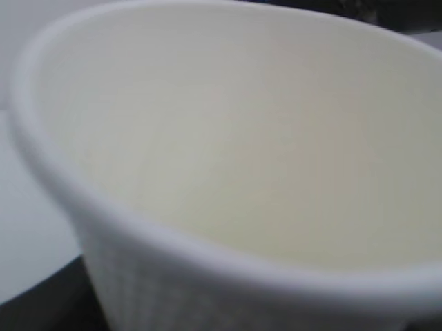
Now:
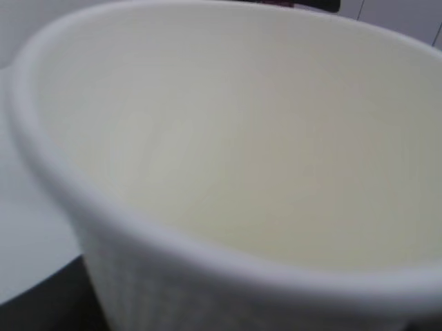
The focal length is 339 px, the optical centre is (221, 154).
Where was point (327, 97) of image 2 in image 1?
out of view
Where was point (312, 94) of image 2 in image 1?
out of view
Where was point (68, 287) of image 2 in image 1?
on the gripper
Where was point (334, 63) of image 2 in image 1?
out of view
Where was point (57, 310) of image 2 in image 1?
on the gripper
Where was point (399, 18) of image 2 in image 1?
out of view
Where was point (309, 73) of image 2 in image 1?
out of view
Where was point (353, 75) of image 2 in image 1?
out of view
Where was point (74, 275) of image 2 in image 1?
on the gripper
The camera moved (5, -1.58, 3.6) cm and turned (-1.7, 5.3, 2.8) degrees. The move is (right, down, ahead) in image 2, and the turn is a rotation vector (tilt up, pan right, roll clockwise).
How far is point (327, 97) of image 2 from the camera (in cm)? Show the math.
Same point in image 1: out of view, so can't triangulate
Estimated depth ≈ 9.9 cm
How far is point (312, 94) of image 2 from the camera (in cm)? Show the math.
Same point in image 1: out of view, so can't triangulate
Estimated depth ≈ 10.2 cm
